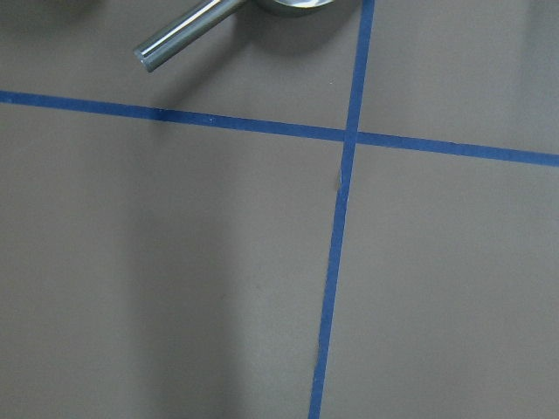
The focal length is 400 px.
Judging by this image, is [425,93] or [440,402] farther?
[440,402]

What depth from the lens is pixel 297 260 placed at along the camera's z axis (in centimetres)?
35.1

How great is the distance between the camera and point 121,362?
1.175ft

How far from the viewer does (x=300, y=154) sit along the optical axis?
13.48 inches

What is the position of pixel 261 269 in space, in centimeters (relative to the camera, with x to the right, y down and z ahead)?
(-1.7, 5.3, 35.1)

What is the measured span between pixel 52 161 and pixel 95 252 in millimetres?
85

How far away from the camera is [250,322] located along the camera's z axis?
13.99 inches

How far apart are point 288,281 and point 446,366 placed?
161 mm

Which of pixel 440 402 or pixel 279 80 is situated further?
pixel 440 402

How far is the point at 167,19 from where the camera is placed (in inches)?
13.05

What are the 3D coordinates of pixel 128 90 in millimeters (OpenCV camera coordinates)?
(-126, -98, 337)

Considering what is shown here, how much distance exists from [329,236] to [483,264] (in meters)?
0.136

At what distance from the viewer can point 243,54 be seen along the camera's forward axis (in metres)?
0.334

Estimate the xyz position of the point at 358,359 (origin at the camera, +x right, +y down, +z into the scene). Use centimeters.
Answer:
(6.9, 13.4, 35.9)

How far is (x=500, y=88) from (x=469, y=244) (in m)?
0.134

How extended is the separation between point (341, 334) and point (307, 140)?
17.3 centimetres

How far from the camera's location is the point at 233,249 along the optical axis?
0.349 meters

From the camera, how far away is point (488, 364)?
0.360 m

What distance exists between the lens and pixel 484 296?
1.161 ft

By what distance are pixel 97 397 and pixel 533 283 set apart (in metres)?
0.399
